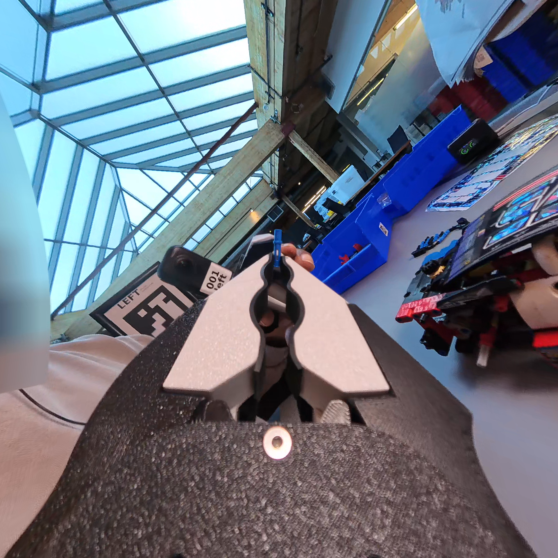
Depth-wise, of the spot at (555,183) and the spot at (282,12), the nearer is the spot at (555,183).
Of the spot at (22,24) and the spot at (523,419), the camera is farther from the spot at (22,24).
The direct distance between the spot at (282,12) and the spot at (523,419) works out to 486.6 centimeters.
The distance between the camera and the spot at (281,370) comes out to 35.5 centimeters.
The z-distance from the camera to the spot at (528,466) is 10.9 centimeters.
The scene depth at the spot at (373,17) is 366.2 centimeters.
